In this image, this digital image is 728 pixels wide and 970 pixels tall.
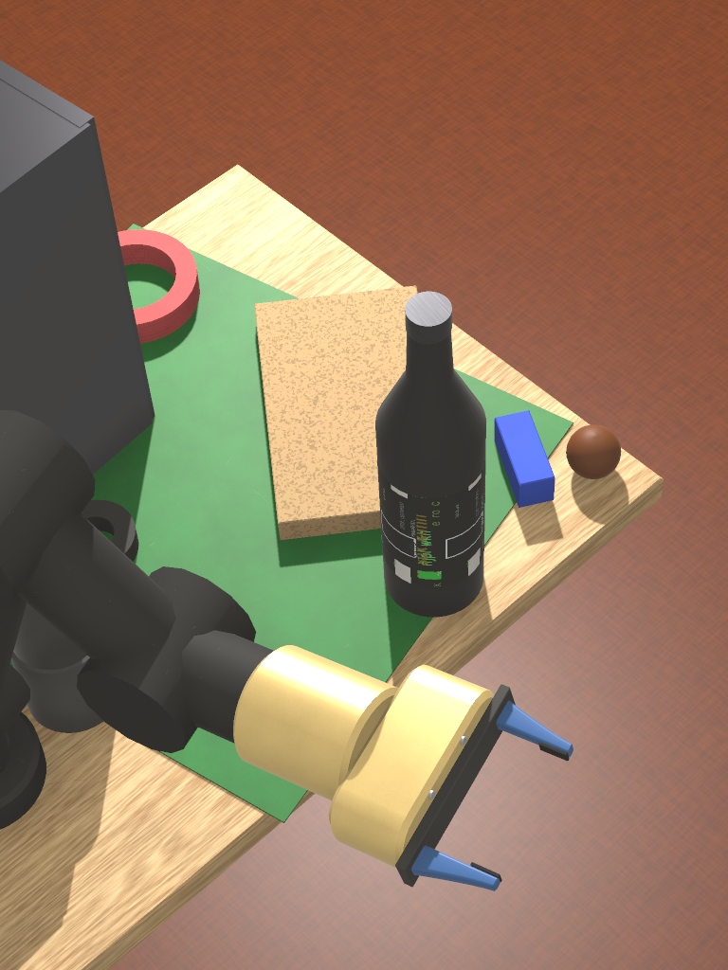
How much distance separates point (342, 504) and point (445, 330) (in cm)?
28.7

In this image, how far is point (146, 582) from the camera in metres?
1.046

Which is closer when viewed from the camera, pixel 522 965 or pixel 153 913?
pixel 153 913

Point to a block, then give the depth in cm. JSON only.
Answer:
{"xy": [524, 458], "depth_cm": 147.0}

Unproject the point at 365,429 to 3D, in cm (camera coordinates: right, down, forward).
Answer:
(0.1, -4.4, 150.3)

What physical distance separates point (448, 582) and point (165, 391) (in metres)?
0.324

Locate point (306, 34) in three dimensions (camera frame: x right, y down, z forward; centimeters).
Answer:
(-9.6, -75.3, 316.8)

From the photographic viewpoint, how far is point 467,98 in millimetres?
3057

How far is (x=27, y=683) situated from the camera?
1.333m

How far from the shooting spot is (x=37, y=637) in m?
1.379

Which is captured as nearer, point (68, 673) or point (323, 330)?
point (68, 673)

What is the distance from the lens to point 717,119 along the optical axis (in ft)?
9.851

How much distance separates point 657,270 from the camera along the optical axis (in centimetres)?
281.3

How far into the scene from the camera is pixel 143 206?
2938 mm

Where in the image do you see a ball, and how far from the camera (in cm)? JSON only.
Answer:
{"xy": [593, 452], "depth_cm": 146.4}

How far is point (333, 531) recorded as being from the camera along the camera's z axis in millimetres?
1469

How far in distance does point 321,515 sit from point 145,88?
5.940ft

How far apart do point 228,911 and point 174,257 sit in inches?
36.22

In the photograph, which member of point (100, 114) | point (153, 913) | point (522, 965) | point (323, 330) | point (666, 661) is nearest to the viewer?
point (153, 913)
